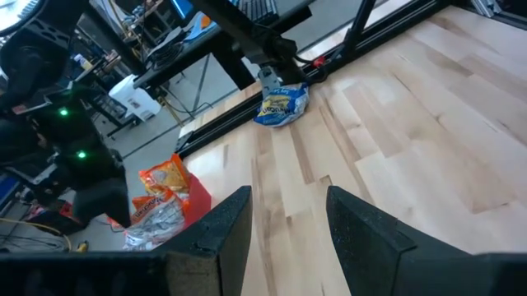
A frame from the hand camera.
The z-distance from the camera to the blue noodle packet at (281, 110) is 58.5 centimetres.
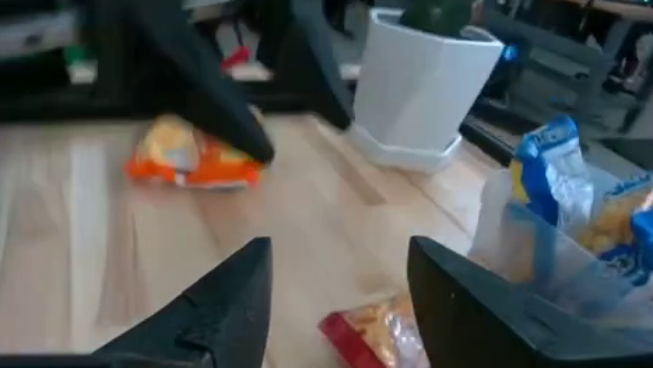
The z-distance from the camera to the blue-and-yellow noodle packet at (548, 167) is 31.0 centimetres.
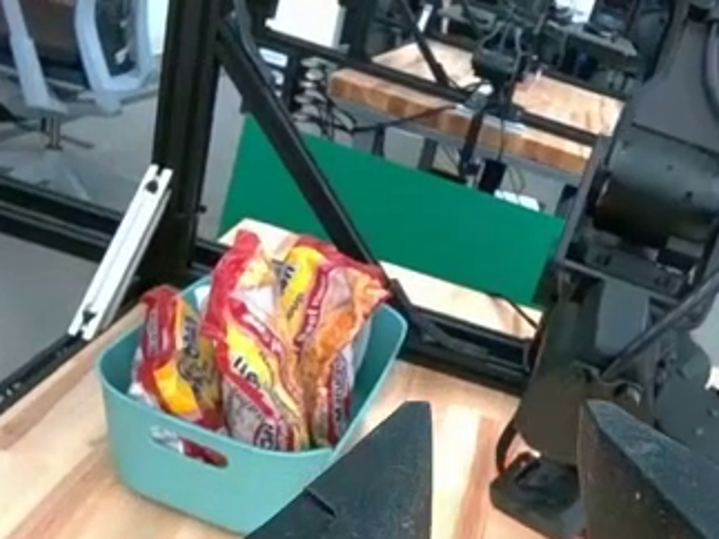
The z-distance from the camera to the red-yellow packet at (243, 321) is 41.1 centimetres.
